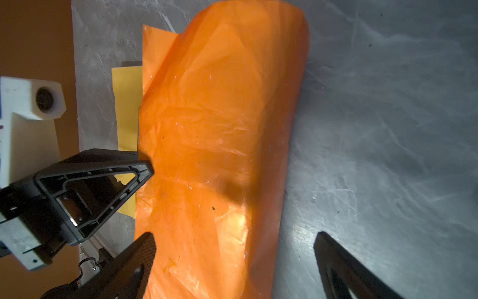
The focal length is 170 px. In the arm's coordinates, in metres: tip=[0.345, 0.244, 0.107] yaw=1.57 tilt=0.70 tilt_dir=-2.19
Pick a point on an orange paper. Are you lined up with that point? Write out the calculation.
Orange paper: pixel (223, 74)
Going straight down, the gripper lands at: (248, 225)
Gap right in the image ≈ -0.015 m
Gap up in the image ≈ 0.091 m
Image right, in the arm's axes = (cos(yaw), sin(yaw)) = (cos(1.57), sin(1.57)) = (0.001, 1.000)
Image up, in the arm's axes = (-sin(yaw), cos(yaw)) = (-1.000, 0.001)
Move = gap right · image right + gap up · image up = -0.015 · (0.001, 1.000) + 0.091 · (-1.000, 0.001) = (-0.091, -0.015) m
Goal = tip + move = (0.345, 0.244) + (-0.091, -0.015) = (0.254, 0.229) m
Distance to move = √((-0.091)² + (-0.015)²) = 0.092 m
Lined up (within 0.02 m)? 0.092 ≥ 0.02, so no
